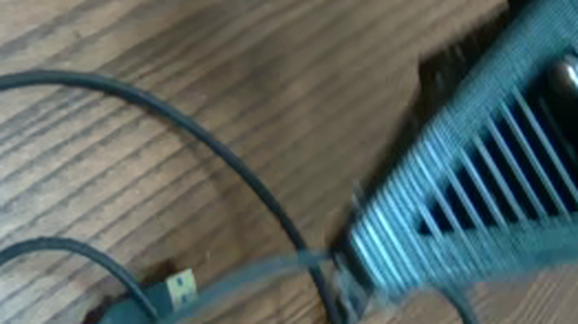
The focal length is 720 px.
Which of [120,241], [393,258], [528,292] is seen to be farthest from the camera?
[528,292]

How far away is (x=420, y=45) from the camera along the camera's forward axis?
37.0 cm

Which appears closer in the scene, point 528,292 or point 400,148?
point 400,148

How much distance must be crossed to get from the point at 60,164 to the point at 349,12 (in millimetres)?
170

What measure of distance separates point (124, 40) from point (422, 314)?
17.2 centimetres

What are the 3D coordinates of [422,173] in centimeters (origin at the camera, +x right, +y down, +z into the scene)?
(2.8, 0.2, 15.5)

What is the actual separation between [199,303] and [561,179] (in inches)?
5.07

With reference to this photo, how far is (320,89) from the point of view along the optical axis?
313 millimetres

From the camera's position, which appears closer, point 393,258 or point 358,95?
point 393,258

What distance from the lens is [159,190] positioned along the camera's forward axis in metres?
0.24

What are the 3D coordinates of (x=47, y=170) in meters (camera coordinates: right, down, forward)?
(-0.076, 0.003, 0.220)

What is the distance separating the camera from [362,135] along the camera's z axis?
0.32 meters

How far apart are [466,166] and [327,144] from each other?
0.15 meters

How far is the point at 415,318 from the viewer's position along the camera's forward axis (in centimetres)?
31.3

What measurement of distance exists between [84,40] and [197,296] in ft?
0.31

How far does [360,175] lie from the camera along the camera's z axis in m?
0.32

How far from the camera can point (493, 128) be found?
0.16 meters

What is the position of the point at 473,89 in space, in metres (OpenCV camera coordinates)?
(0.039, -0.016, 0.160)

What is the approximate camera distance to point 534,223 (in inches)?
6.27

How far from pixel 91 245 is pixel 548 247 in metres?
0.13

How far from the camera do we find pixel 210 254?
9.92 inches

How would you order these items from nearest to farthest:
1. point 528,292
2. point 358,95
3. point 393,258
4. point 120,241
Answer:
point 393,258 → point 120,241 → point 358,95 → point 528,292

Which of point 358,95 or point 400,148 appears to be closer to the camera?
point 400,148
